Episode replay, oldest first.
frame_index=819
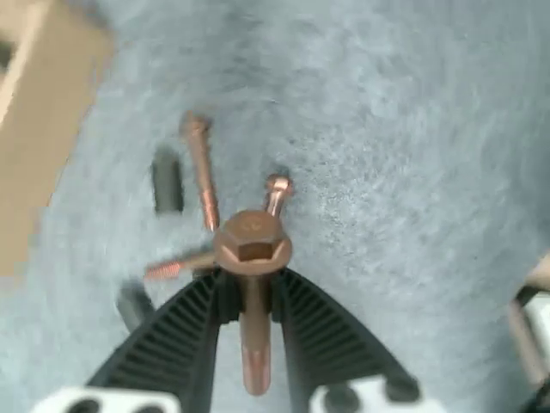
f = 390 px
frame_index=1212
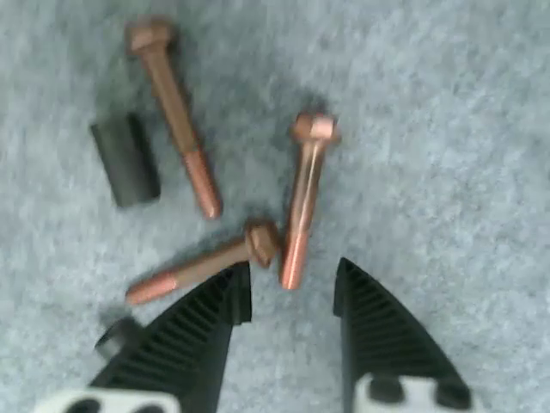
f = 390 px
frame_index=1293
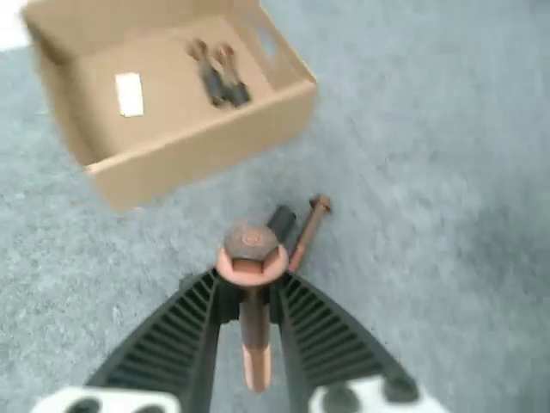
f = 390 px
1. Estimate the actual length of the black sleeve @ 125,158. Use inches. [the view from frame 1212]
Maybe 1.3 inches.
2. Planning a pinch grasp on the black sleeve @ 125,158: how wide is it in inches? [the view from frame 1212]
I'd say 0.7 inches.
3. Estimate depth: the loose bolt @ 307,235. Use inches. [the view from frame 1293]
12.5 inches.
